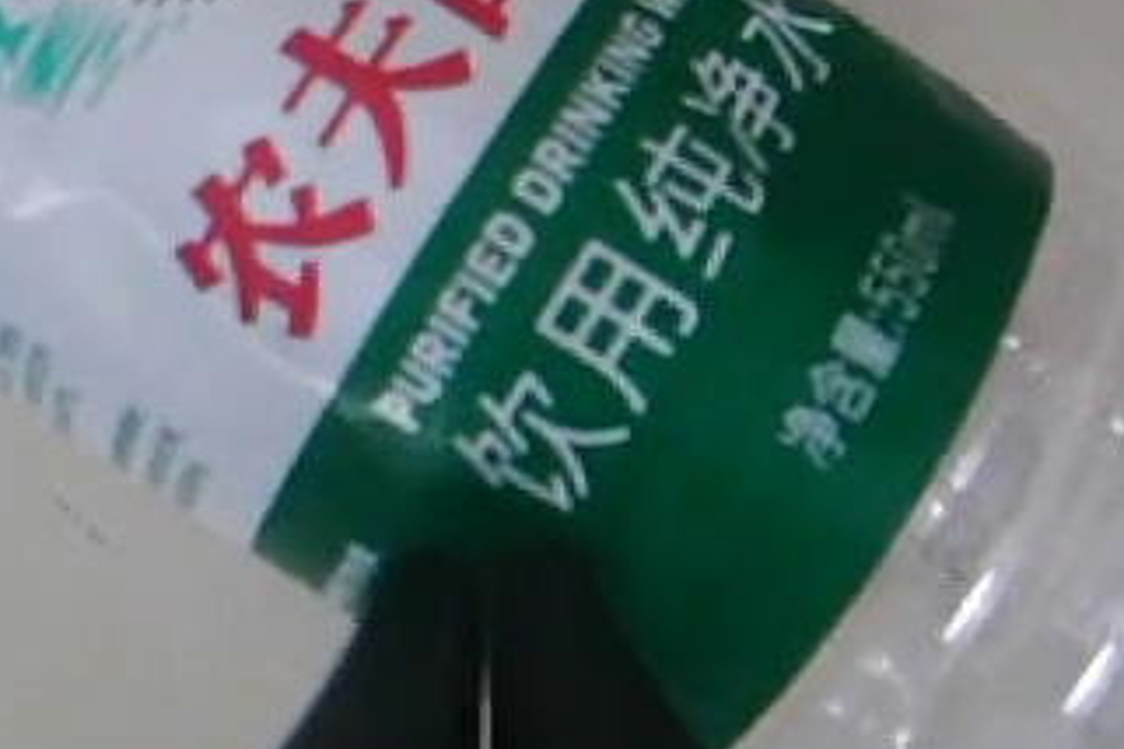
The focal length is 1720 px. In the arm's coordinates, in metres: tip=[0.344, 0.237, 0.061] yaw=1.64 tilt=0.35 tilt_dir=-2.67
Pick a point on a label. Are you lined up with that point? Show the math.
Label: at (1, 15)
Going straight down, the gripper lands at: (578, 509)
Gap right in the image ≈ -0.038 m
Gap up in the image ≈ 0.046 m
Image right, in the arm's axes = (cos(yaw), sin(yaw)) = (cos(1.64), sin(1.64)) = (-0.069, 0.998)
Image up, in the arm's axes = (-sin(yaw), cos(yaw)) = (-0.998, -0.069)
Move = gap right · image right + gap up · image up = -0.038 · (-0.069, 0.998) + 0.046 · (-0.998, -0.069) = (-0.043, -0.041) m
Target = tip + move = (0.344, 0.237) + (-0.043, -0.041) = (0.301, 0.196) m
Distance to move = √((-0.043)² + (-0.041)²) = 0.059 m
Lined up (within 0.02 m)? 0.059 ≥ 0.02, so no
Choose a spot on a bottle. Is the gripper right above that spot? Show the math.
Bottle: at (544, 320)
Going straight down, the gripper lands at: (578, 509)
Gap right in the image ≈ 0.003 m
Gap up in the image ≈ 0.025 m
Image right, in the arm's axes = (cos(yaw), sin(yaw)) = (cos(1.64), sin(1.64)) = (-0.069, 0.998)
Image up, in the arm's axes = (-sin(yaw), cos(yaw)) = (-0.998, -0.069)
Move = gap right · image right + gap up · image up = 0.003 · (-0.069, 0.998) + 0.025 · (-0.998, -0.069) = (-0.025, 0.001) m
Target = tip + move = (0.344, 0.237) + (-0.025, 0.001) = (0.319, 0.238) m
Distance to move = √((-0.025)² + 0.001²) = 0.025 m
Lined up (within 0.02 m)? 0.025 ≥ 0.02, so no
